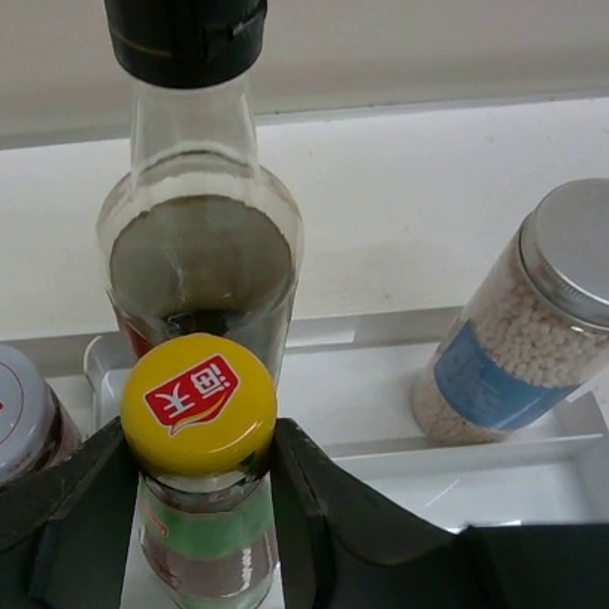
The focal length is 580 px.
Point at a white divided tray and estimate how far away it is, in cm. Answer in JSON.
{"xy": [532, 461], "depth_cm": 31.5}
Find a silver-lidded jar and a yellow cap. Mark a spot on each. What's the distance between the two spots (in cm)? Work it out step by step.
Silver-lidded jar: pixel (569, 323), depth ≈ 20.2 cm
Yellow cap: pixel (200, 403), depth ≈ 12.3 cm
Gap in the image plane ≈ 12.8 cm
Depth gap = 20.2 - 12.3 = 7.9 cm
Distance = sqrt(gap in the image plane^2 + depth gap^2) = sqrt(12.8^2 + 7.9^2) = 15.0 cm
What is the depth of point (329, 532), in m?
0.077
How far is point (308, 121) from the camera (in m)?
0.442
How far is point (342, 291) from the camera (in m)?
0.373
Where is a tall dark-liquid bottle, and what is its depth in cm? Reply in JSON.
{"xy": [199, 239], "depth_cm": 16.2}
